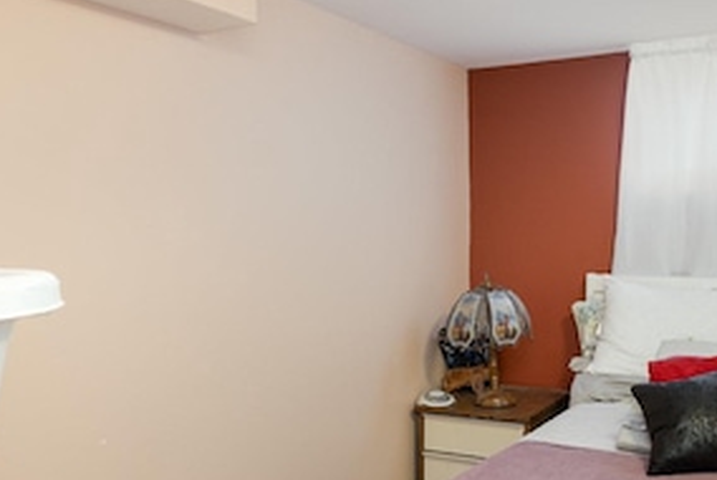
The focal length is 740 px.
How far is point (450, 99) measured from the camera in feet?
11.9

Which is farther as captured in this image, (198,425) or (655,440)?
(198,425)

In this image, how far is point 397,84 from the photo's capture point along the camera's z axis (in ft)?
10.7

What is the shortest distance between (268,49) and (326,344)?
1.10m

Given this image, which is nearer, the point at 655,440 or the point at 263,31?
the point at 655,440

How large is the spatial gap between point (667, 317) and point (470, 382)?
3.22 ft

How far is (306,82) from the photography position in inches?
111

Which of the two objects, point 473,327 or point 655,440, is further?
point 473,327

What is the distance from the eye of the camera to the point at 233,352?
2.56 m

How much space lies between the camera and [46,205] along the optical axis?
208 centimetres

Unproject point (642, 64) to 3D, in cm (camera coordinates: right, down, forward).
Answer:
(127, -79, 312)

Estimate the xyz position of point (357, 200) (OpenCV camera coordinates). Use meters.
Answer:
(0.02, -0.16, 3.04)

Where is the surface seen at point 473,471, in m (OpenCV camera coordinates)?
(0.34, 0.66, 2.10)

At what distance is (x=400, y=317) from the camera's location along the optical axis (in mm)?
3270

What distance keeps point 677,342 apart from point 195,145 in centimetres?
185

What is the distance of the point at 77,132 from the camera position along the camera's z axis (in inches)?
84.3

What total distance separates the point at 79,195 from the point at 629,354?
2011 millimetres

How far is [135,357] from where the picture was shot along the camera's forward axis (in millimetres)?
2279

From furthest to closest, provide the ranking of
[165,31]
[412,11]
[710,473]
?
[412,11]
[165,31]
[710,473]

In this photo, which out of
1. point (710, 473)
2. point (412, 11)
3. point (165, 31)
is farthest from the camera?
point (412, 11)

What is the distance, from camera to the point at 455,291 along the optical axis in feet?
12.0

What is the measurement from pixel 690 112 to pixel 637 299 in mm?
856

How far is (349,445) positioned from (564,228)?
1398 millimetres
